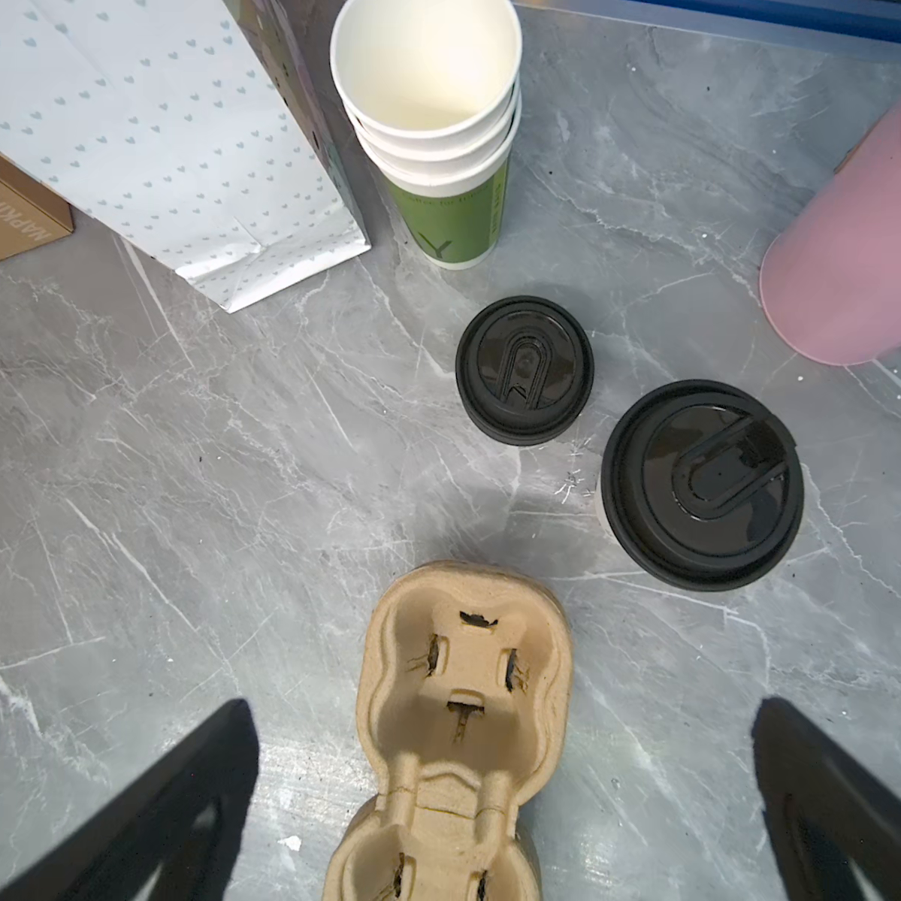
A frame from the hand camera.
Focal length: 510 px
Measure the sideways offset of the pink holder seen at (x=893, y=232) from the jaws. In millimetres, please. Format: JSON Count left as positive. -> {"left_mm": -188}
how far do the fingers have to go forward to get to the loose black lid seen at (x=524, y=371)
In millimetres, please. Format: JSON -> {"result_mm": 237}
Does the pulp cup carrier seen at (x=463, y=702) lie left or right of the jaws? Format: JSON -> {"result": "left"}
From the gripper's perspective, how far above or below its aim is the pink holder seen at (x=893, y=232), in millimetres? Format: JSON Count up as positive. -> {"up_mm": 62}
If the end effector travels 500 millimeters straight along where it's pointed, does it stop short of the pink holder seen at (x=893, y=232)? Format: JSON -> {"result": false}
